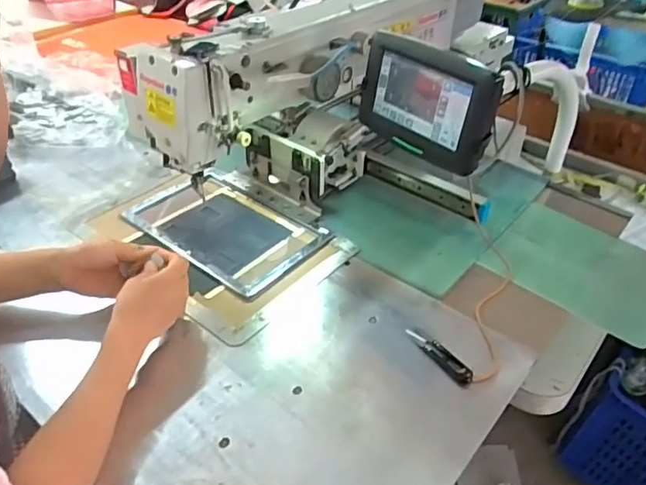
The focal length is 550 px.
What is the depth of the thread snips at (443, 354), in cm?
67.7
